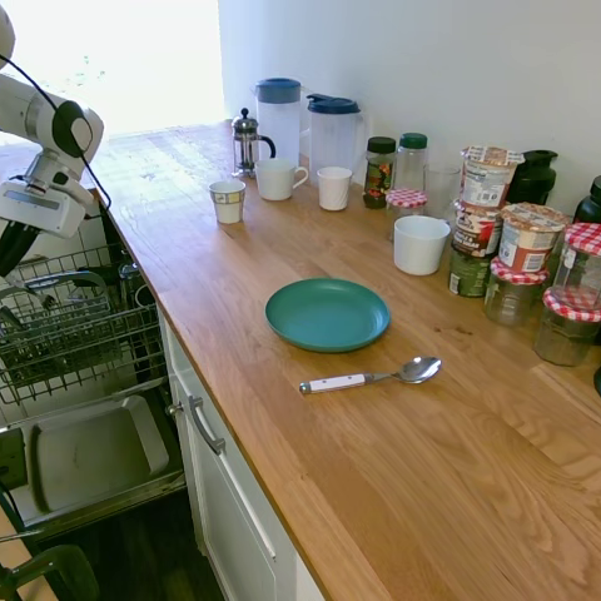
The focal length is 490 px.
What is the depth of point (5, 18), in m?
0.622
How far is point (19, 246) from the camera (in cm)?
87.2
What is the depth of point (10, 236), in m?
0.882
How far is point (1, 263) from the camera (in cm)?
86.2
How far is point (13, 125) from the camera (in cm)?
82.9
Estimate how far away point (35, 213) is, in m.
0.874
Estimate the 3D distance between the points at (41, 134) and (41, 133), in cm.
0.2
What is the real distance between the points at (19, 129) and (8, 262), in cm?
23.0
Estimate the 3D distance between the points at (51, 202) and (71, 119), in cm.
15.0
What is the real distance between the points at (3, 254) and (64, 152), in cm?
21.5
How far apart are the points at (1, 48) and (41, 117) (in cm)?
18.6
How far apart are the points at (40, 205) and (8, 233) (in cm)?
8.0
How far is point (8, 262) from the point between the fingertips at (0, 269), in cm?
2.2
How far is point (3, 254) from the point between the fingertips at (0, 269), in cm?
2.7
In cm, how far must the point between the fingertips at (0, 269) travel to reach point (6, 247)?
4.2
